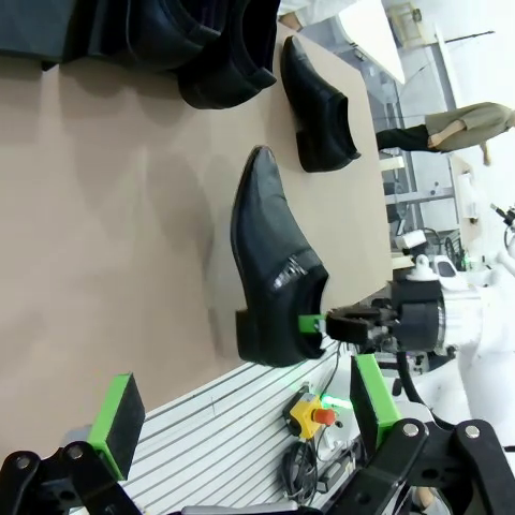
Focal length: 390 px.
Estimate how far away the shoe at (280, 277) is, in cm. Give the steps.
Real size: about 25.3 cm
Opposite edges: (272, 155), (286, 365)
Apparent size = sqrt((286 - 272)^2 + (365 - 155)^2) = 210 px
Distance from the camera = focal length * real size / apparent size = 390 * 25.3 / 210 = 47.0 cm
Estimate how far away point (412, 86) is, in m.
3.660
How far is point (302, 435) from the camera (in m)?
0.816
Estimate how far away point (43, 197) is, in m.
0.339
